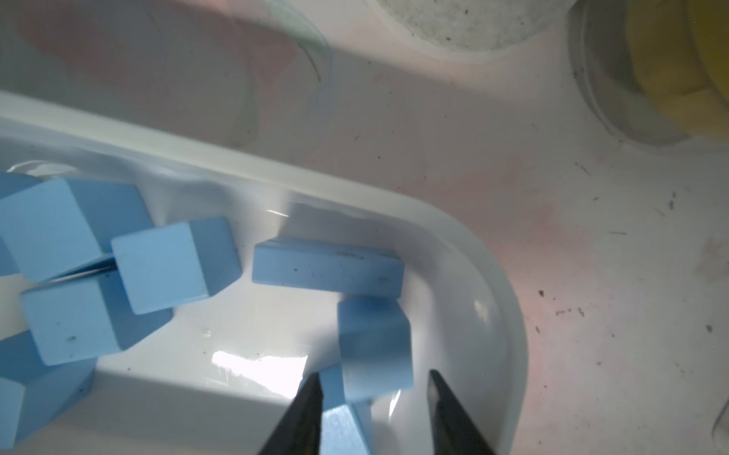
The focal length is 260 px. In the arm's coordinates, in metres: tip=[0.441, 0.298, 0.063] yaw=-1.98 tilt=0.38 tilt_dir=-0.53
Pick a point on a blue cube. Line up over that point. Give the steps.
Blue cube: at (343, 427)
Going straight down, the gripper lands at: (368, 363)
Error right in the image ≈ -0.010 m
Error up in the image ≈ -0.027 m
Image right, in the arm's axes = (cos(yaw), sin(yaw)) = (cos(-1.98), sin(-1.98)) = (-0.398, -0.917)
Image up, in the arm's axes = (-sin(yaw), cos(yaw)) = (0.917, -0.398)
Move = error right * image right + error up * image up = -0.010 * (-0.398, -0.917) + (-0.027) * (0.917, -0.398) = (-0.021, 0.020) m
Target = tip + move = (0.441, 0.298) + (-0.021, 0.020) = (0.420, 0.318) m
Length of the move = sqrt((-0.021)^2 + 0.020^2) = 0.029 m
Lined up before moving (within 0.02 m)? 0.029 >= 0.02, so no
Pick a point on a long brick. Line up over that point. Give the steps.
Long brick: at (328, 267)
Going straight down, the gripper lands at: (368, 363)
Error right in the image ≈ -0.016 m
Error up in the image ≈ 0.038 m
Image right, in the arm's axes = (cos(yaw), sin(yaw)) = (cos(-1.98), sin(-1.98)) = (-0.398, -0.917)
Image up, in the arm's axes = (-sin(yaw), cos(yaw)) = (0.917, -0.398)
Move = error right * image right + error up * image up = -0.016 * (-0.398, -0.917) + 0.038 * (0.917, -0.398) = (0.041, 0.000) m
Target = tip + move = (0.441, 0.298) + (0.041, 0.000) = (0.482, 0.298) m
Length of the move = sqrt(0.041^2 + 0.000^2) = 0.041 m
Lined up before moving (within 0.02 m)? 0.041 >= 0.02, so no
